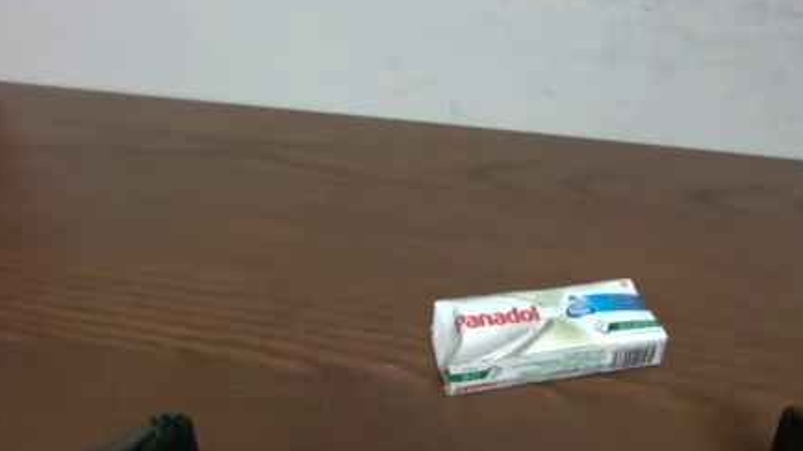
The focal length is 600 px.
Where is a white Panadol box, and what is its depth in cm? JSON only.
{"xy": [523, 336], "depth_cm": 31.7}
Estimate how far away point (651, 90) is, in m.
0.574
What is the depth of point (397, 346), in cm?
34.5
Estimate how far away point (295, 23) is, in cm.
57.1
